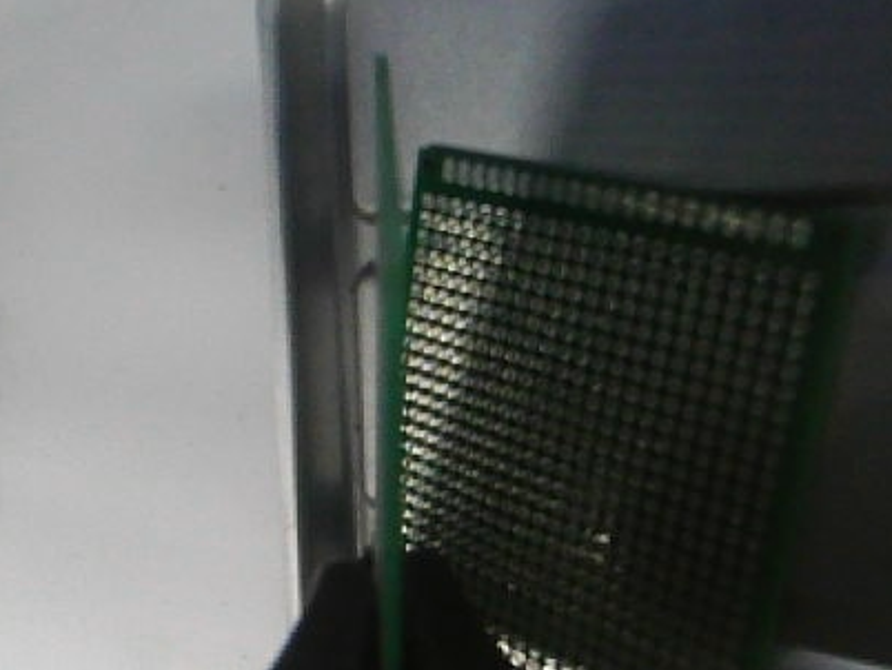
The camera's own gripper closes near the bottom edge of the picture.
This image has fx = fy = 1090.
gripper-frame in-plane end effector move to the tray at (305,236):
12 mm left, 28 mm up.
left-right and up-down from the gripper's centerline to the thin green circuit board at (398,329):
1 mm right, 24 mm up.
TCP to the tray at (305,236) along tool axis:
63 mm.
